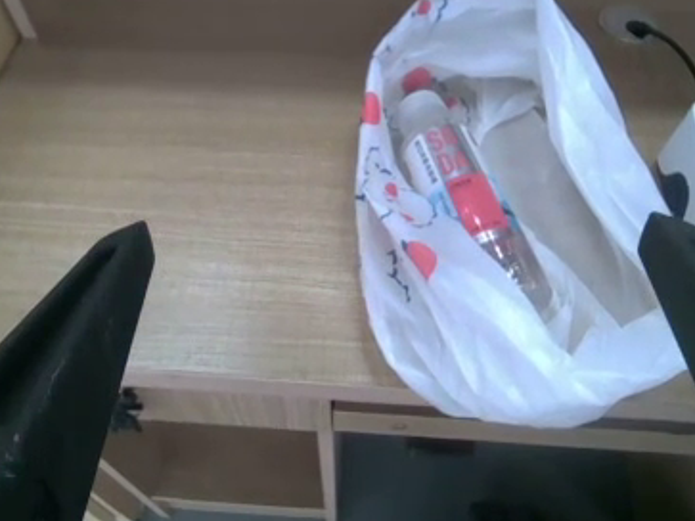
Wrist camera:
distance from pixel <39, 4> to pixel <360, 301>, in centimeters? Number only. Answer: 43.1
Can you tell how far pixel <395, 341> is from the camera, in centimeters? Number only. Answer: 39.4
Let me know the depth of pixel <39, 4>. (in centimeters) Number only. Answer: 59.2
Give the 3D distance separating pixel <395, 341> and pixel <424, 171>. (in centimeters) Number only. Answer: 13.4
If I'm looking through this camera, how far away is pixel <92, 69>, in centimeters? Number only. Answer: 57.3
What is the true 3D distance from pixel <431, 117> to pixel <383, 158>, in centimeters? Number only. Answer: 6.7
